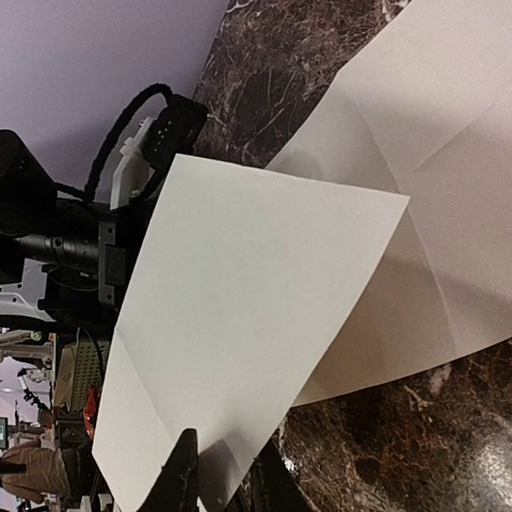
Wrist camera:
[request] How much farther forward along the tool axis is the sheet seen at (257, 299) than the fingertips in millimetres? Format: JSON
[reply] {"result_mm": 28}
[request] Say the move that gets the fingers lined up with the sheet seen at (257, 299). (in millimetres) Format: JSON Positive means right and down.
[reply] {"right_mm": 10, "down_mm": -31}
